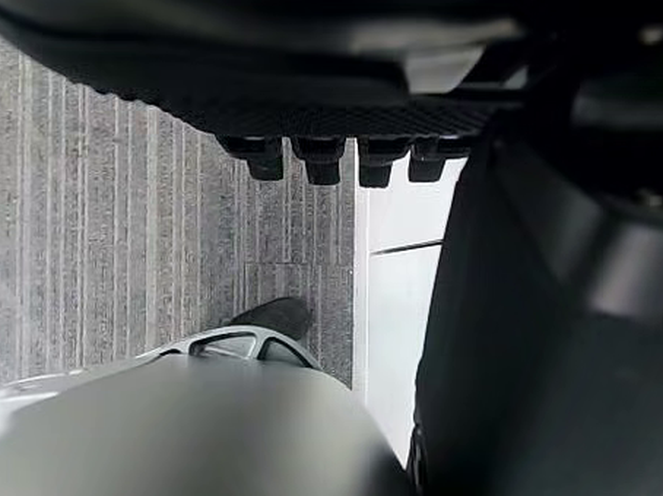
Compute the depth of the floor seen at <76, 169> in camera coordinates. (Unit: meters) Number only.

0.553

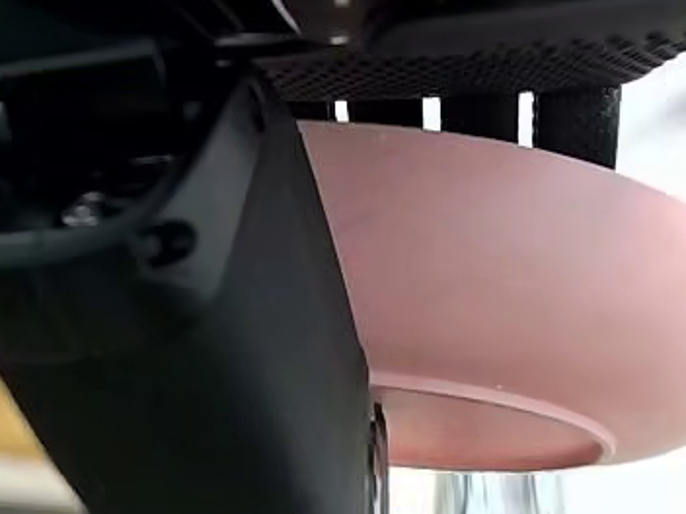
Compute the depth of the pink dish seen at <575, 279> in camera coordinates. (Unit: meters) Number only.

0.086

